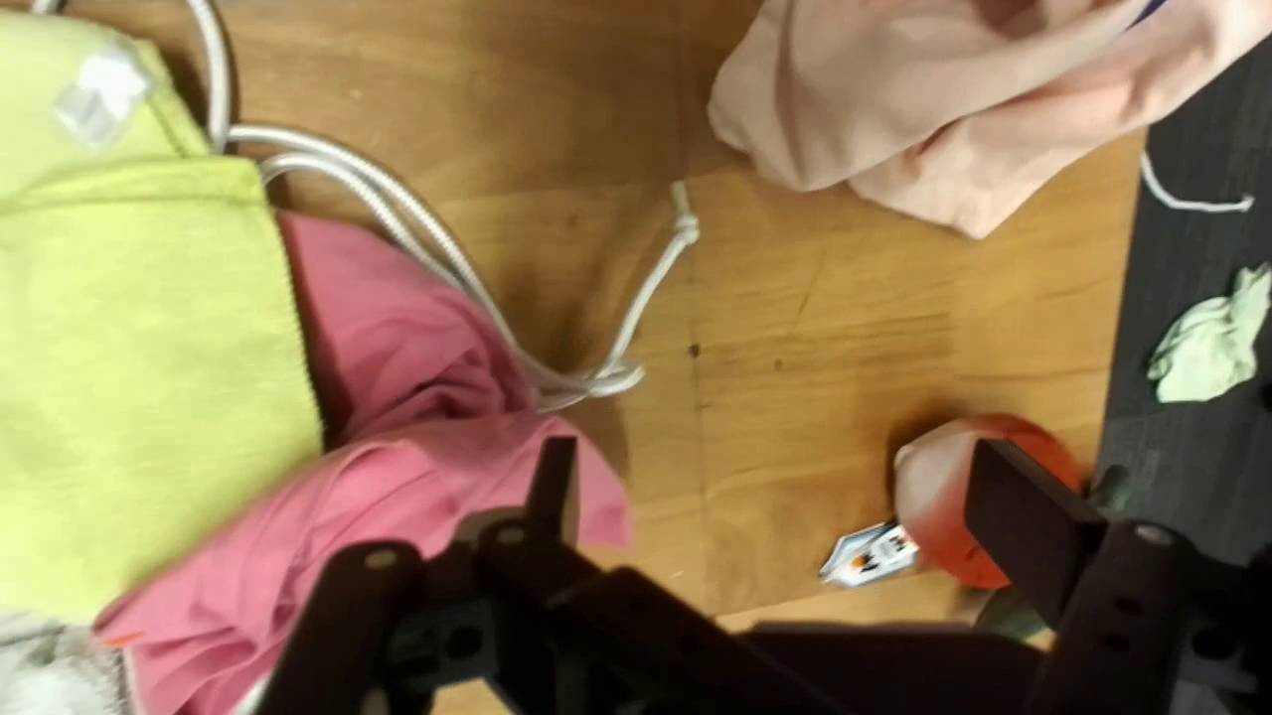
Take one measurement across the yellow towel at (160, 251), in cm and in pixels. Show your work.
Physical size ≈ 16.5 cm
Edges: (160, 64), (160, 567)
Apparent size = 567 - 64 = 503 px
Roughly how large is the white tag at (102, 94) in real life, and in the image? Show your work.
Physical size ≈ 3.2 cm
Edges: (72, 134), (133, 55)
Apparent size = sqrt((133 - 72)^2 + (134 - 55)^2) = 100 px
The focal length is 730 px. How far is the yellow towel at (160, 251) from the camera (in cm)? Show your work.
Depth = focal length * physical size / apparent size = 730 * 16.5 / 503 = 23.9 cm
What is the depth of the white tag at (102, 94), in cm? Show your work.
Depth = focal length * physical size / apparent size = 730 * 3.2 / 100 = 23.4 cm
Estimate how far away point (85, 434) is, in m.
0.224
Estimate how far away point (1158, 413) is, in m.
1.508
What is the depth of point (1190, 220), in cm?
136.8
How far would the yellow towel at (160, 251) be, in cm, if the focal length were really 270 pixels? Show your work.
Depth = focal length * physical size / apparent size = 270 * 16.5 / 503 = 8.9 cm
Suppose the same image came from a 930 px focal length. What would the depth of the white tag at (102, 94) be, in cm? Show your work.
Depth = focal length * physical size / apparent size = 930 * 3.2 / 100 = 29.8 cm
